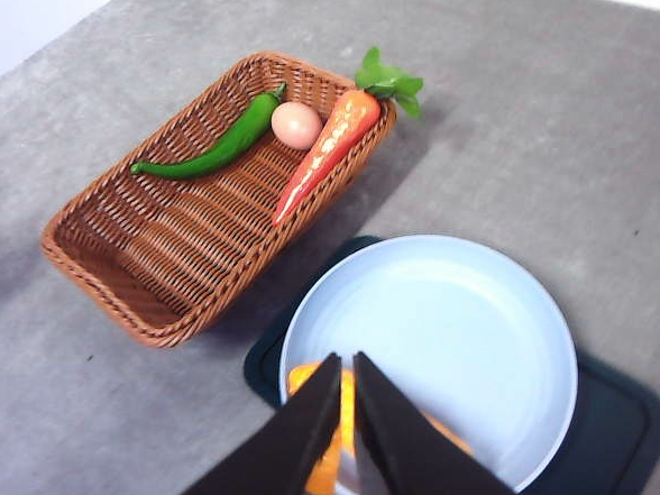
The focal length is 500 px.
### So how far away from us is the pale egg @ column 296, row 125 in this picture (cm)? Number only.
47.5

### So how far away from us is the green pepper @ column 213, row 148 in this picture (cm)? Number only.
50.2

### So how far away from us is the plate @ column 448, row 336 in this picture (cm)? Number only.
37.7

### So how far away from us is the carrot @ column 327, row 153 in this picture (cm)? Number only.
43.2

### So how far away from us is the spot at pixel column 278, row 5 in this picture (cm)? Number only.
69.4

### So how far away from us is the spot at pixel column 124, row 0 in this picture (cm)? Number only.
78.7

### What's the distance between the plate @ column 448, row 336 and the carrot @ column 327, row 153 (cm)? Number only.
18.2

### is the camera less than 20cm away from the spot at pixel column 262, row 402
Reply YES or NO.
NO

